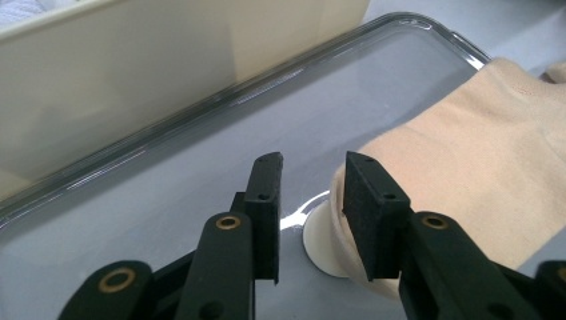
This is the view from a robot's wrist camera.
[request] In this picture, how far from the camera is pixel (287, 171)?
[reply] Maybe 151 mm.
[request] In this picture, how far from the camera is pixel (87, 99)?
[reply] Maybe 120 mm.
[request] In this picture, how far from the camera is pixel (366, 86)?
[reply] Maybe 178 mm.
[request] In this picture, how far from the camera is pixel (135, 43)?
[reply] Maybe 112 mm.
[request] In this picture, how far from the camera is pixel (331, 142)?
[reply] Maybe 159 mm.
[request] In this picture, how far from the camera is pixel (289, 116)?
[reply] Maybe 166 mm.
